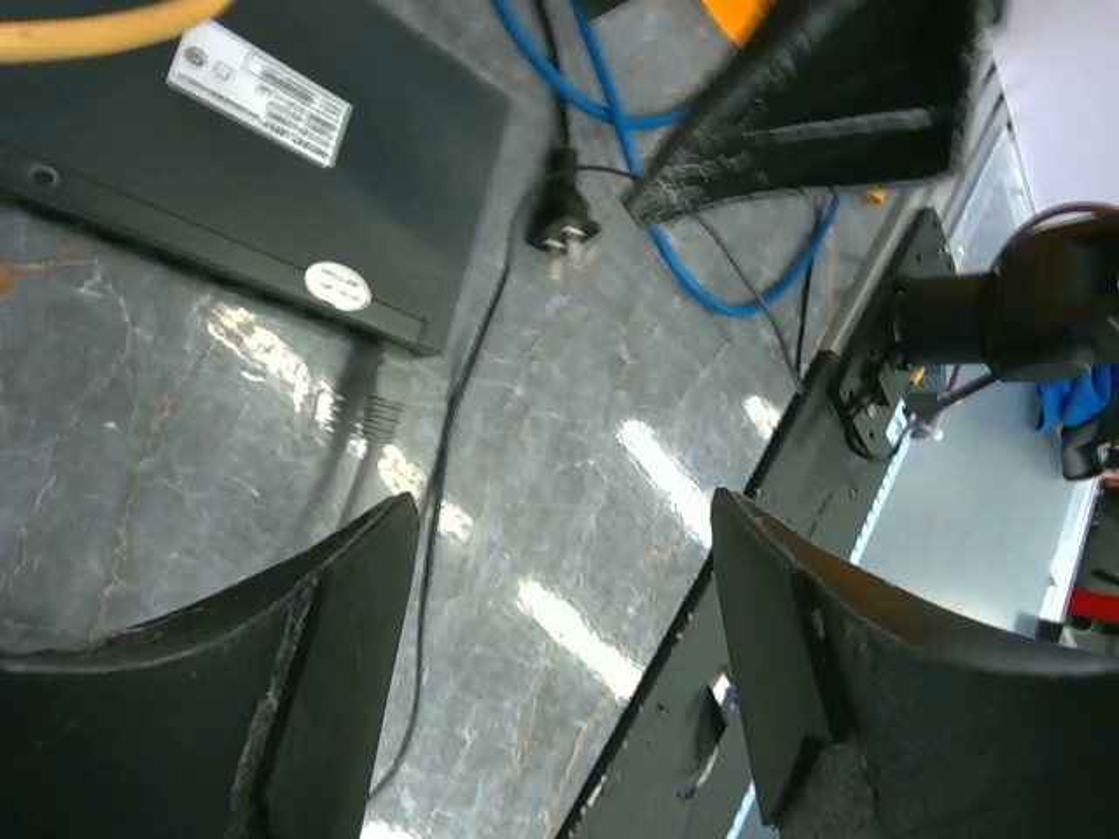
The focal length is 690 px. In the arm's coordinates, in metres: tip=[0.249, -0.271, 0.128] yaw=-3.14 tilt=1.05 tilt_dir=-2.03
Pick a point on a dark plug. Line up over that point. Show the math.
Dark plug: at (562, 226)
Spot straight below the gripper: (358, 478)
Gap right in the picture ~ 0.076 m
Gap up in the picture ~ 0.099 m
Picture right, in the arm's axes = (cos(yaw), sin(yaw)) = (cos(-3.14), sin(-3.14)) = (-1.000, -0.002)
Picture up, in the arm's axes = (-sin(yaw), cos(yaw)) = (0.002, -1.000)
Move = gap right * picture right + gap up * picture up = 0.076 * (-1.000, -0.002) + 0.099 * (0.002, -1.000) = (-0.076, -0.099) m
Target = tip + move = (0.249, -0.271) + (-0.076, -0.099) = (0.173, -0.370) m
Distance to move = sqrt((-0.076)**2 + (-0.099)**2) = 0.125 m
Lined up before the move (within 0.02 m)? 0.125 >= 0.02, so no
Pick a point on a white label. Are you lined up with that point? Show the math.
White label: at (219, 69)
Spot straight below the gripper: (358, 478)
Gap right in the picture ~ -0.052 m
Gap up in the picture ~ 0.117 m
Picture right, in the arm's axes = (cos(yaw), sin(yaw)) = (cos(-3.14), sin(-3.14)) = (-1.000, -0.002)
Picture up, in the arm's axes = (-sin(yaw), cos(yaw)) = (0.002, -1.000)
Move = gap right * picture right + gap up * picture up = -0.052 * (-1.000, -0.002) + 0.117 * (0.002, -1.000) = (0.052, -0.117) m
Target = tip + move = (0.249, -0.271) + (0.052, -0.117) = (0.301, -0.388) m
Distance to move = sqrt(0.052**2 + (-0.117)**2) = 0.128 m
Lined up (within 0.02 m)? 0.128 >= 0.02, so no
